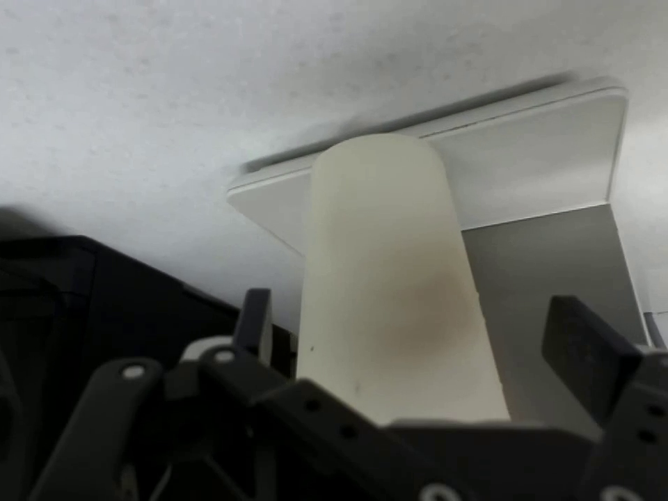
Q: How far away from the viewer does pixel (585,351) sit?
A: about 14.0 centimeters
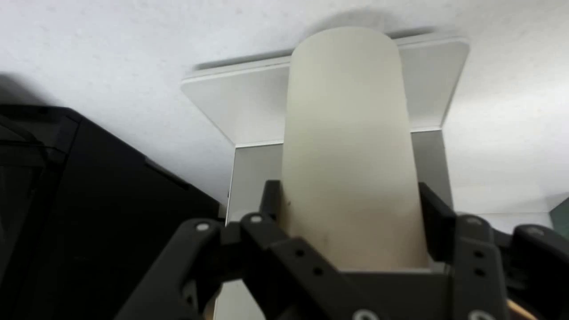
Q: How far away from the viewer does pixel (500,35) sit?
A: about 19.4 centimeters
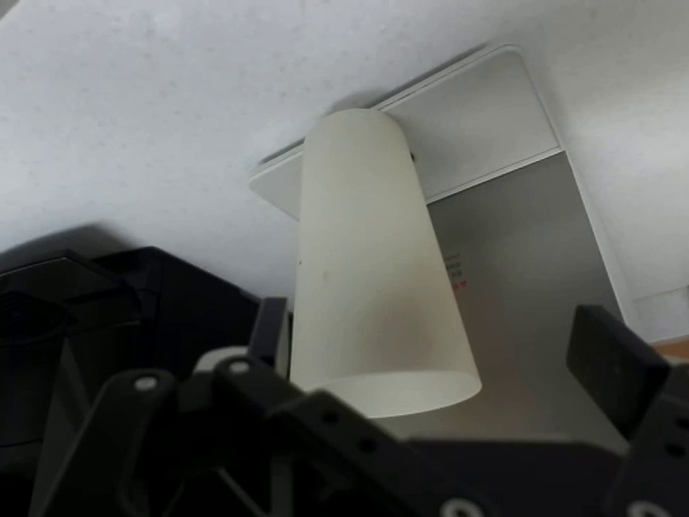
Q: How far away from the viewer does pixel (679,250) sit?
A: about 50.8 centimeters
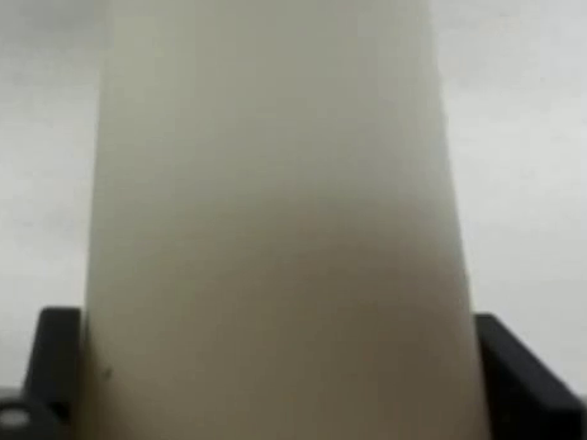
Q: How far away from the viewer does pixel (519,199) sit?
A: about 35.7 centimeters
